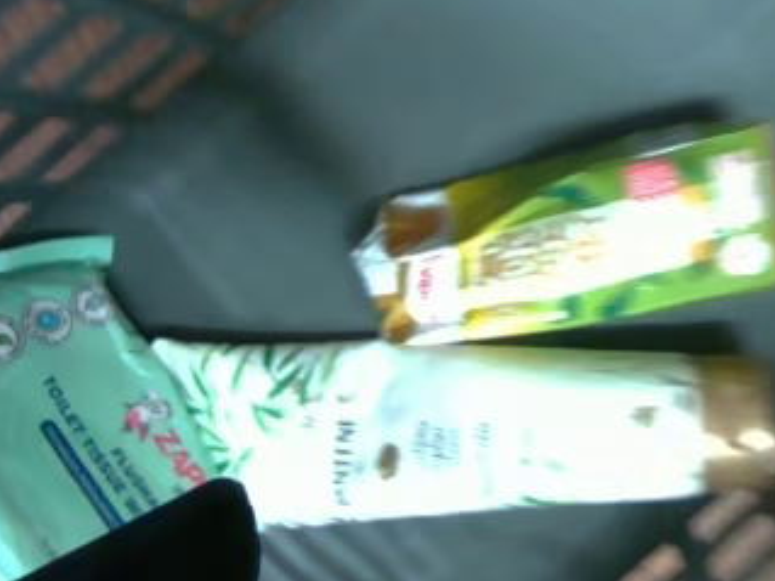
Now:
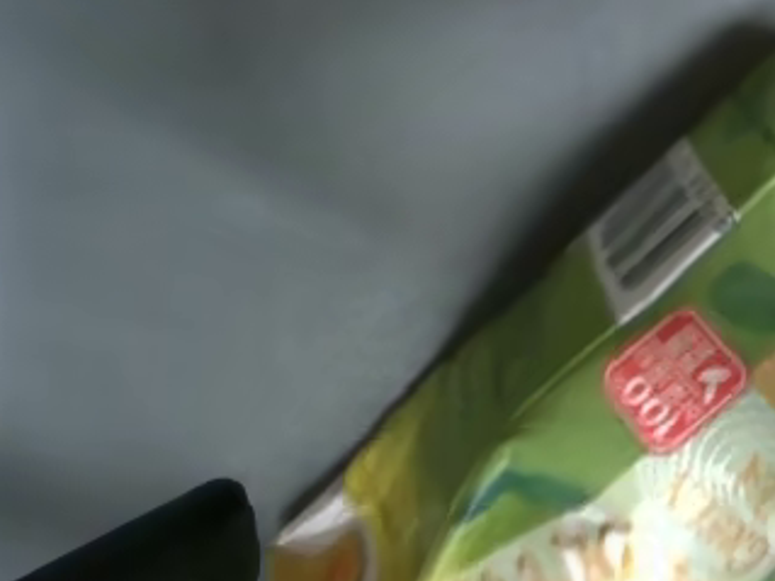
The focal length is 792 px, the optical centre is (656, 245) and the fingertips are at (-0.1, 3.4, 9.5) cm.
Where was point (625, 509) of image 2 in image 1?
[607, 220]
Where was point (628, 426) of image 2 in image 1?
[622, 191]
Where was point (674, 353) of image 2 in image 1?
[658, 170]
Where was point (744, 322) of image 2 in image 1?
[677, 176]
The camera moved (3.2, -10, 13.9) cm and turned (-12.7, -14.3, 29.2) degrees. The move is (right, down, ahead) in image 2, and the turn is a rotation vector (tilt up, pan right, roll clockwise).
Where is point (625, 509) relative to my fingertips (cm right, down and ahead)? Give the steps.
Match in image 1: (607, 220)
Lens distortion: small
With the camera's turn undone = (607, 220) rotated by (12.7, 14.3, -29.2) degrees = (748, 23)
Parallax in y = 23 − 509 = -486 px
Pixels from centre = 23 − 245 = -222 px
Depth = (focal length × move down − pixels from centre × move ahead) / parallax = (792 × (-10) − (-222) × 13.9) / (-486) = (-7920 − (-3085.8)) / (-486) = -4834.2 / (-486) = 9.9 cm
Right of the camera = (x − centre x) × depth / focal length = (625 − 656) × 9.9 / 792 = -0.4 cm
Down from the camera = (y − centre y) × depth / focal length = (509 − 245) × 9.9 / 792 = 3.3 cm
Offset = (right, down, depth) − fingertips = (-0.4, 3.3, 9.9) − (-0.1, 3.4, 9.5) = (-0.3, -0.1, 0.4) cm
Between the fingers? yes
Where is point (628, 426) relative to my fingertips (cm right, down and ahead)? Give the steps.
Match in image 1: (622, 191)
Lens distortion: small
With the camera's turn undone = (622, 191) rotated by (12.7, 14.3, -29.2) degrees = (747, -13)
Parallax in y = -13 − 426 = -439 px
Pixels from centre = -13 − 245 = -258 px
Depth = (focal length × move down − pixels from centre × move ahead) / parallax = (792 × (-10) − (-258) × 13.9) / (-439) = (-7920 − (-3586.2)) / (-439) = -4333.8 / (-439) = 9.9 cm
Right of the camera = (x − centre x) × depth / focal length = (628 − 656) × 9.9 / 792 = -0.3 cm
Down from the camera = (y − centre y) × depth / focal length = (426 − 245) × 9.9 / 792 = 2.3 cm
Offset = (right, down, depth) − fingertips = (-0.3, 2.3, 9.9) − (-0.1, 3.4, 9.5) = (-0.2, -1.1, 0.4) cm
Between the fingers? maybe
